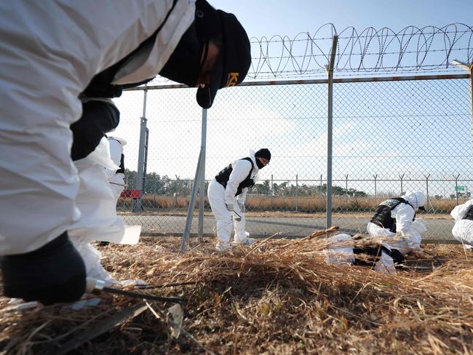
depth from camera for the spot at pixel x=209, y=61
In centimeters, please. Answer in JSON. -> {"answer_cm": 95.2}
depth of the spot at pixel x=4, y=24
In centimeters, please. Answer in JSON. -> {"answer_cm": 77.9}
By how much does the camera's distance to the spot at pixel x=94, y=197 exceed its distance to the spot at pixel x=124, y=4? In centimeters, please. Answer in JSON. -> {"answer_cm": 25.8}
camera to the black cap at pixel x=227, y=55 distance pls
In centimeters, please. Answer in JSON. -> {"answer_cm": 95.3}
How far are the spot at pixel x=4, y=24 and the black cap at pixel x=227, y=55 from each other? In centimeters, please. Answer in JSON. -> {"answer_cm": 49.4}
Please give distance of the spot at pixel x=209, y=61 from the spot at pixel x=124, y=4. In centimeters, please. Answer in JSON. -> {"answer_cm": 23.7}
